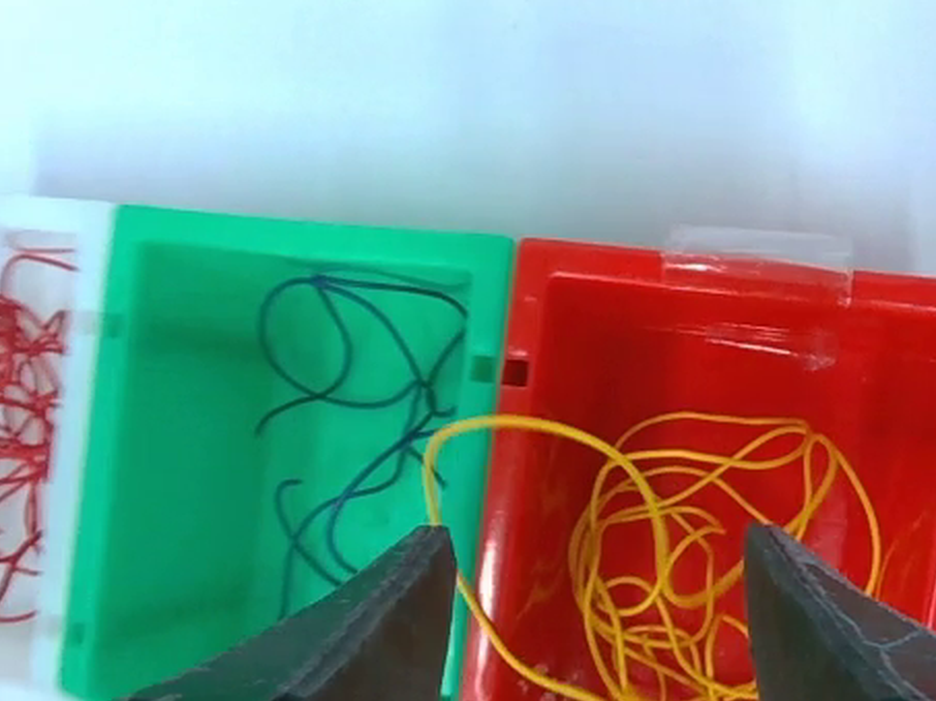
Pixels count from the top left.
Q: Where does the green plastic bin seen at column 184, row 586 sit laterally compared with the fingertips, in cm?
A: left: 13.5 centimetres
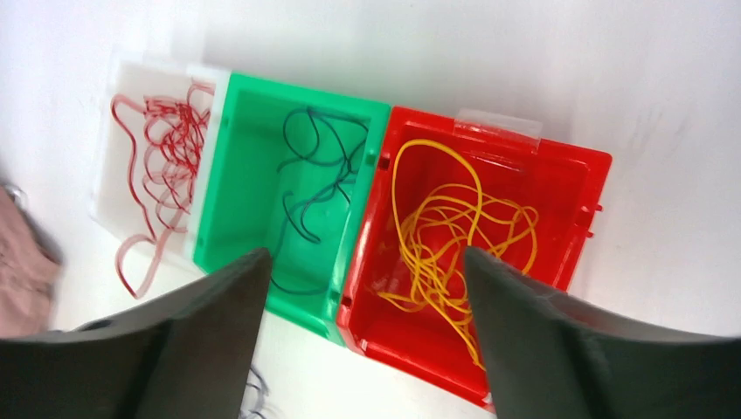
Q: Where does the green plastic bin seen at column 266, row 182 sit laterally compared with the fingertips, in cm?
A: left: 8.4 centimetres
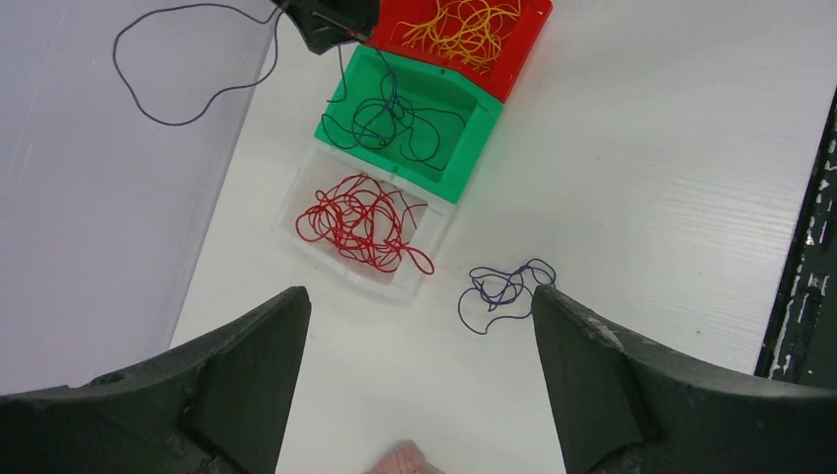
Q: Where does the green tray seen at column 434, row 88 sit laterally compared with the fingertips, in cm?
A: right: 1.5 centimetres
